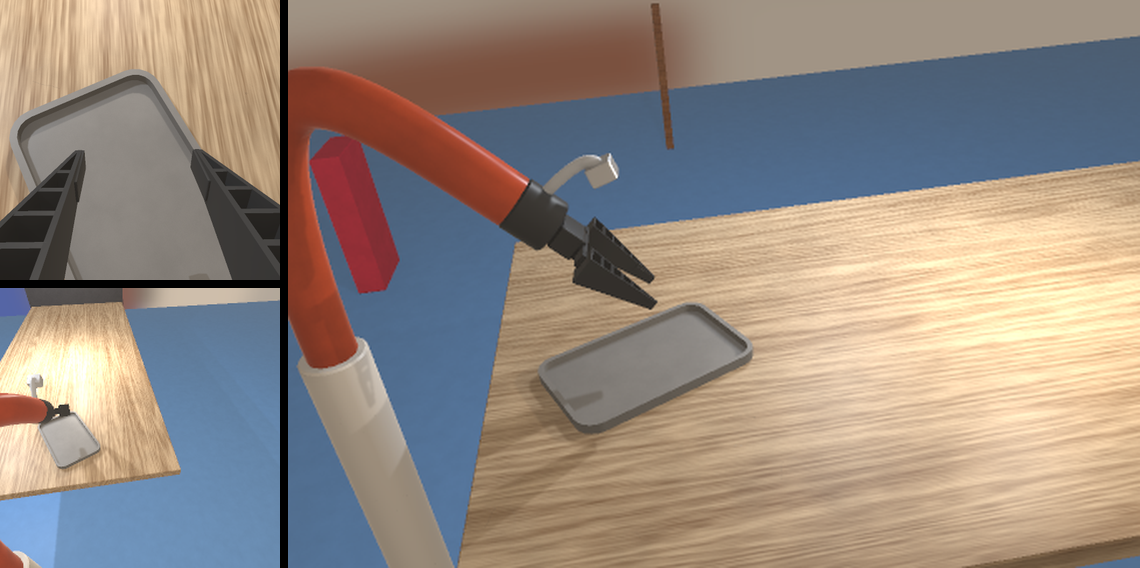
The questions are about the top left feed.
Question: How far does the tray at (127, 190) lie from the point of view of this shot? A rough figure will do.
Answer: Approximately 25 centimetres.

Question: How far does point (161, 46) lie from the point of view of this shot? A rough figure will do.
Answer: Approximately 30 centimetres.

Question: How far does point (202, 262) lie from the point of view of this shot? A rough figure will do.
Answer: Approximately 23 centimetres.

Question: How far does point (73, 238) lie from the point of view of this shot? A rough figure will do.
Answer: Approximately 23 centimetres.

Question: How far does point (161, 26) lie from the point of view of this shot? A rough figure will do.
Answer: Approximately 31 centimetres.

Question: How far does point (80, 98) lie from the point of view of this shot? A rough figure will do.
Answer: Approximately 26 centimetres.

